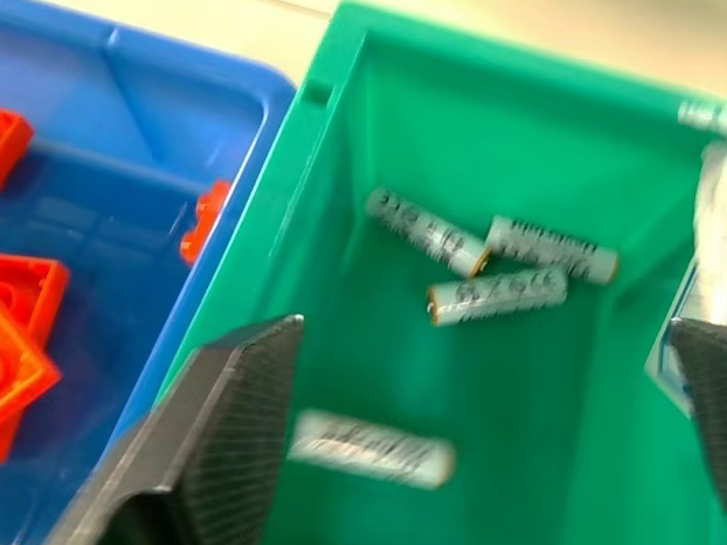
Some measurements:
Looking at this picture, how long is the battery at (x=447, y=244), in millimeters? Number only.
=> 51
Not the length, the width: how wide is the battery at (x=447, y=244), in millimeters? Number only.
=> 14
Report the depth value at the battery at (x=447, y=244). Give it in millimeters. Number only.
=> 202
